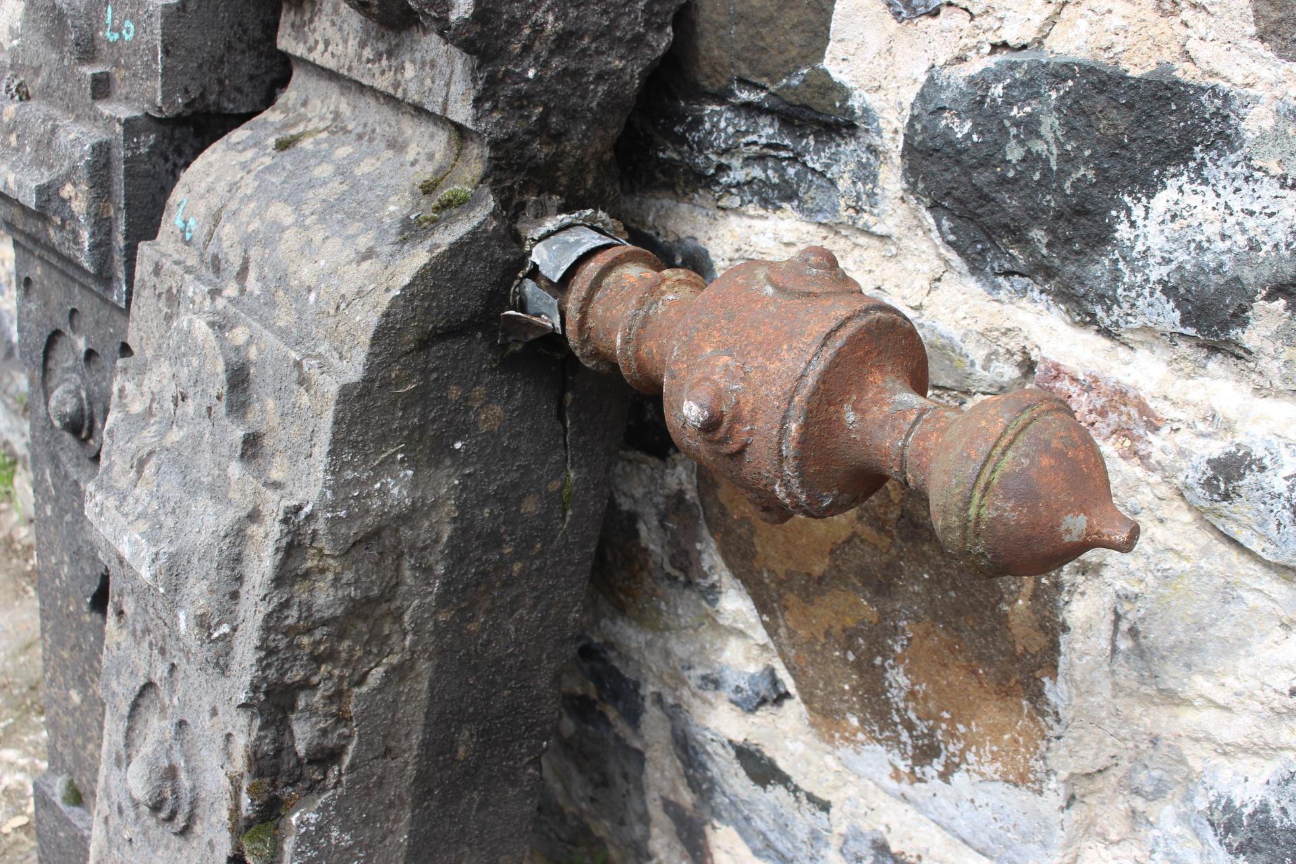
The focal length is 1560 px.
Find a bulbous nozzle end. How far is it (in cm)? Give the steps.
Pixel: (1022, 489)
Endpoints: (937, 442), (1132, 548)
Span in pixels = sqrt((1132 - 937)^2 + (548 - 442)^2) = 222 px
Real span: about 11.9 cm
Depth = focal length * real span / span in pixels = 1560 * 11.9 / 222 = 83.6 cm
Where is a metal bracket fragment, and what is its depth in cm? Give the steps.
Pixel: (551, 272)
Endpoints: (502, 342), (594, 210)
Span in pixels = sqrt((594 - 502)^2 + (342 - 210)^2) = 161 px
Real span: about 11.3 cm
Depth = focal length * real span / span in pixels = 1560 * 11.3 / 161 = 109.5 cm
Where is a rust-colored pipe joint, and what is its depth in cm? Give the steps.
Pixel: (839, 404)
Endpoints: (563, 280), (1134, 541)
Span in pixels = sqrt((1134 - 563)^2 + (541 - 280)^2) = 628 px
Real span: about 37.0 cm
Depth = focal length * real span / span in pixels = 1560 * 37.0 / 628 = 91.9 cm
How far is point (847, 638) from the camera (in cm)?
121.1
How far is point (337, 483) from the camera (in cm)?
107.1
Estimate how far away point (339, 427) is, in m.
1.060
